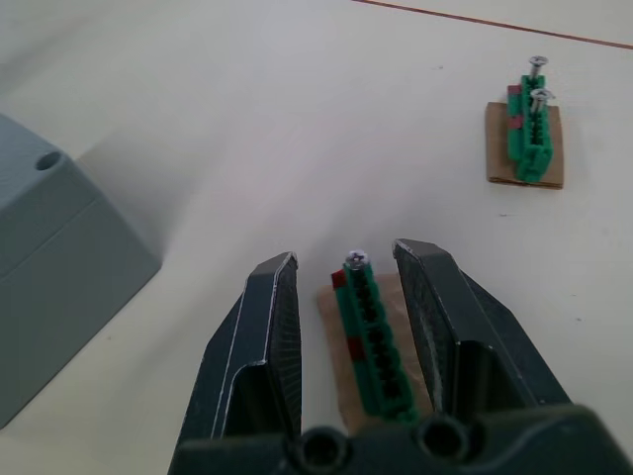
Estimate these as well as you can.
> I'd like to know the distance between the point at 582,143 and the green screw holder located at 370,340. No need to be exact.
123 millimeters.
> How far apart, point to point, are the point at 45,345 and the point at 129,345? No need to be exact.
24 millimeters.
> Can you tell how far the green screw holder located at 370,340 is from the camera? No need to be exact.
105 millimeters.
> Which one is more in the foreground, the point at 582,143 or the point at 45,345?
The point at 45,345.
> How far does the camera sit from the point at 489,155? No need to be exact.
152 millimeters.
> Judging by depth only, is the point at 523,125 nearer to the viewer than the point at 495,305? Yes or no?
No.
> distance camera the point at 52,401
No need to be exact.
114 millimeters.
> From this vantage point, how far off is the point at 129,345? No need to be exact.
122 millimeters.
